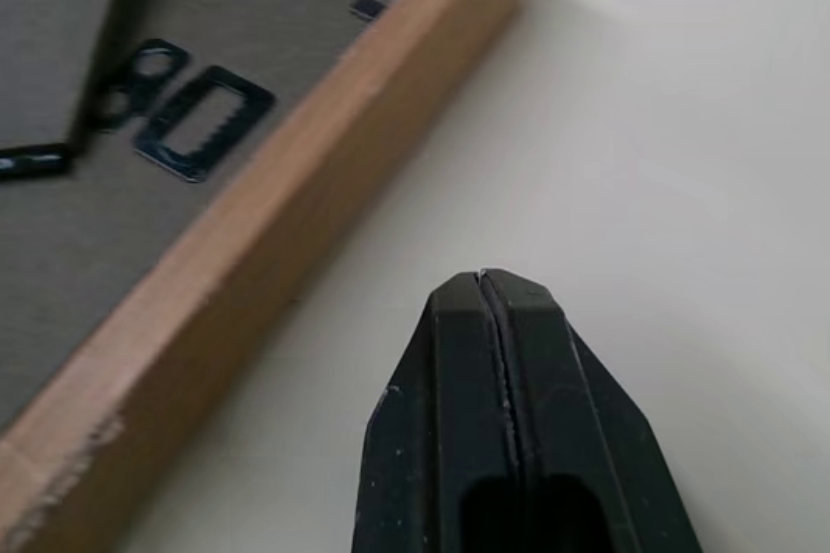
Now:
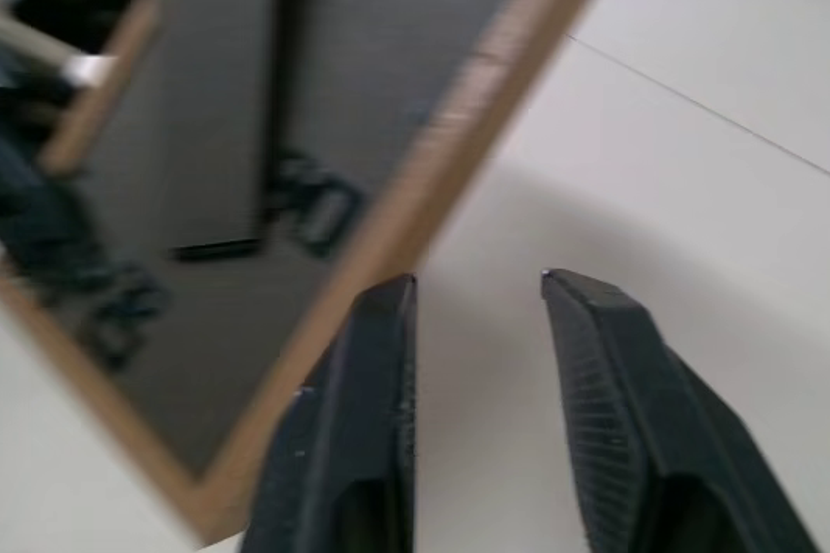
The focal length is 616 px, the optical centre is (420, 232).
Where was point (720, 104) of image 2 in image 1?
out of view
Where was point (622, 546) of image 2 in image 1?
on the gripper
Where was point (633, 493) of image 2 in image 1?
on the gripper
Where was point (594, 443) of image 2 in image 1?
on the gripper
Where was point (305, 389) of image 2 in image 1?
on the gripper
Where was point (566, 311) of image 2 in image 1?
on the gripper
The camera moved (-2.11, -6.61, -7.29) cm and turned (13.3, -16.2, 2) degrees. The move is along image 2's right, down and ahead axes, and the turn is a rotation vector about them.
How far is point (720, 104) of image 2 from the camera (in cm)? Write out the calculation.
Same point in image 1: out of view, so can't triangulate
Estimated depth: about 31.2 cm
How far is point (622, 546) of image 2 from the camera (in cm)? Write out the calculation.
Same point in image 1: it moves with the camera, so can't triangulate
Estimated depth: about 6.5 cm
